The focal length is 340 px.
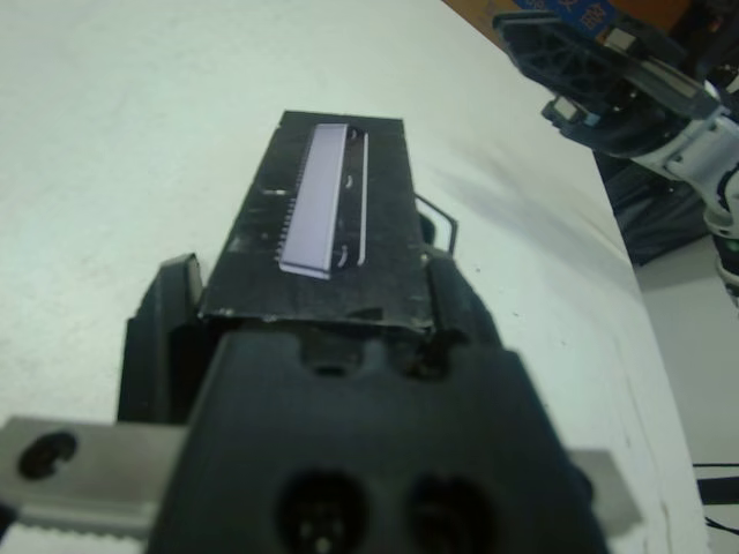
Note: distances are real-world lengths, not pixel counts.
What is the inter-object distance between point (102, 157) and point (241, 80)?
95 millimetres

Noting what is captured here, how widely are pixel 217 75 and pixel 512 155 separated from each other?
0.946 feet

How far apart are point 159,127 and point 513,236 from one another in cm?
22.7

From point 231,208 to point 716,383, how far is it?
1.540 m

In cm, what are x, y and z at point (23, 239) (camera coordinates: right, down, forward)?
(-9.3, -1.1, 9.4)

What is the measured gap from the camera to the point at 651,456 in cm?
19.4

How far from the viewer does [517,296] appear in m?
0.209

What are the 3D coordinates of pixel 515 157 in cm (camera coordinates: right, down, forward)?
(16.7, -12.5, 34.8)

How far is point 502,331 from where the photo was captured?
18.2cm

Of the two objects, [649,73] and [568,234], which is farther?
[568,234]

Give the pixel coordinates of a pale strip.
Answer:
[326, 197]

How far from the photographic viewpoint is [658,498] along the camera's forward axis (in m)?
0.177

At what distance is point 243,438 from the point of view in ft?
0.143

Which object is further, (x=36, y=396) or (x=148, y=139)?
(x=148, y=139)

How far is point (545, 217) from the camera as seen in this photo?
300 millimetres

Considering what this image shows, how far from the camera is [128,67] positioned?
0.483 ft

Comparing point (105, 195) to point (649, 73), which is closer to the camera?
point (105, 195)

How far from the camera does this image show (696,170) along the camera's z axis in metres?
0.215
